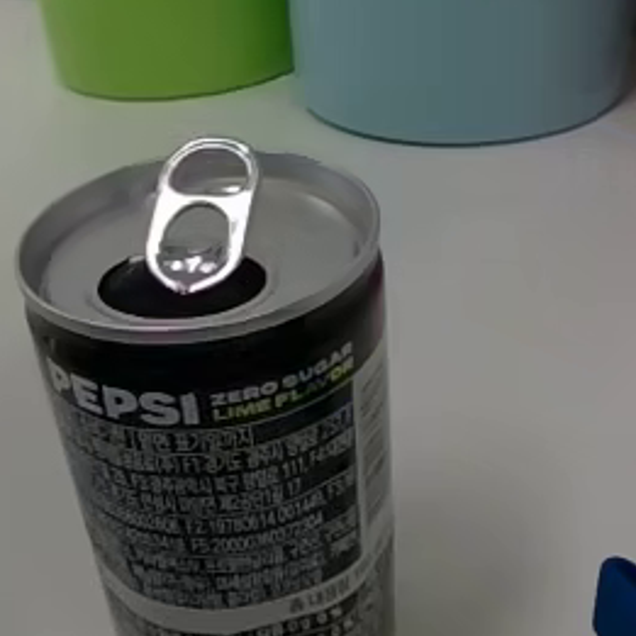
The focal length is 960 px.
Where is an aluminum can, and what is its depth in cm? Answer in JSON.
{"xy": [210, 454], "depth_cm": 12.7}
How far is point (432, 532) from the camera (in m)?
0.220
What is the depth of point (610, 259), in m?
0.308
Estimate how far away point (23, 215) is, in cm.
38.2
